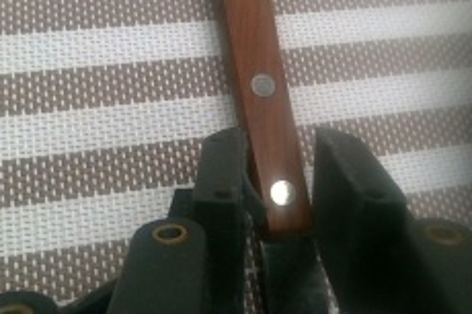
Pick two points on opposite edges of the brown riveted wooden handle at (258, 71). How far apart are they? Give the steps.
Real span ≈ 1.3 cm
Edges: (232, 77), (282, 67)
Span in the image = √((282 - 232)² + (77 - 67)²) = 51 px
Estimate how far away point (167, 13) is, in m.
0.123
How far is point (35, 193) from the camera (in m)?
0.104
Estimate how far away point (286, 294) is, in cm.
10.2
